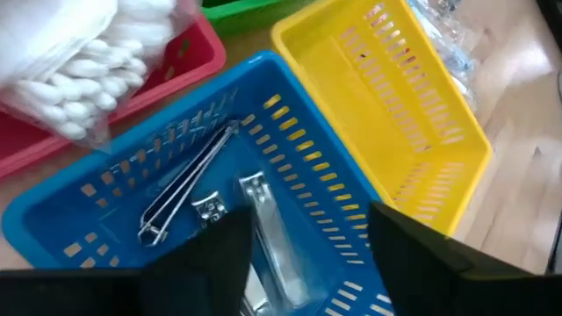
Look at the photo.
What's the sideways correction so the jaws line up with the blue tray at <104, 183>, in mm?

About 75 mm to the left.

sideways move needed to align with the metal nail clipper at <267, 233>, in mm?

Estimate: 19 mm to the left.

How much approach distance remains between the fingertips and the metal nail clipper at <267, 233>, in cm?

Approx. 4.3 cm.

